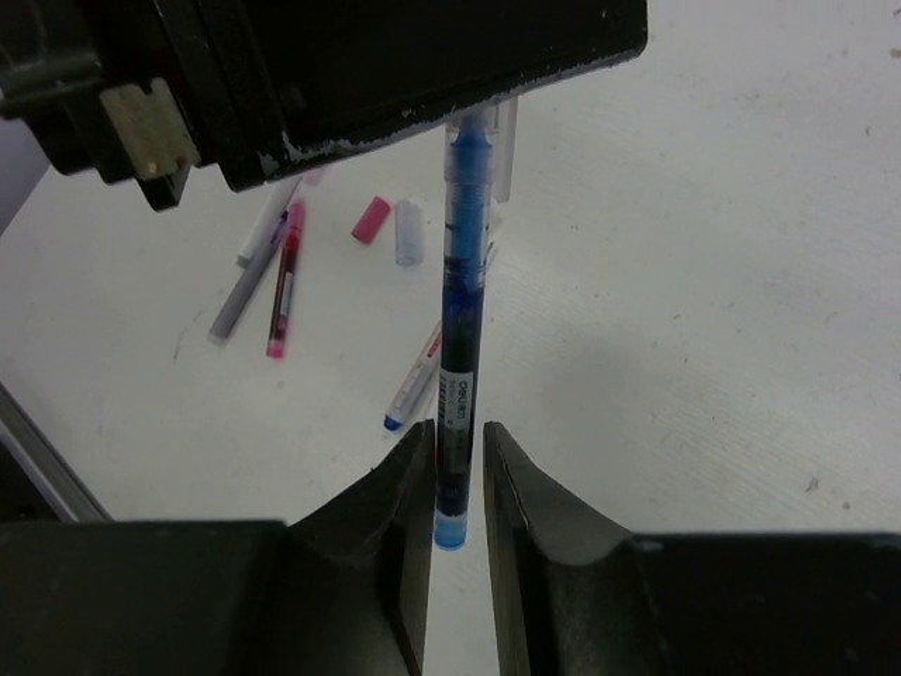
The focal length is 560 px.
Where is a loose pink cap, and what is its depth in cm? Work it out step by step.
Location: (370, 218)
Edges: (359, 240), (385, 201)
Size in the image = √((385 - 359)² + (240 - 201)²) = 47 px
True size ≈ 3.1 cm
Depth = focal length × true size / size in the image = 560 × 3.1 / 47 = 36.9 cm
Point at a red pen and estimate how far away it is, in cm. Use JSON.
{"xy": [285, 282], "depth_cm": 37.2}
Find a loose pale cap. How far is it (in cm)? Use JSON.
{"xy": [408, 233], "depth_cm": 35.2}
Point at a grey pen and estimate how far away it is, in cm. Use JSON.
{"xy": [247, 289], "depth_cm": 38.3}
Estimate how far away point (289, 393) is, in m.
0.358
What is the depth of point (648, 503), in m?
0.274
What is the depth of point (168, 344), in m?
0.402
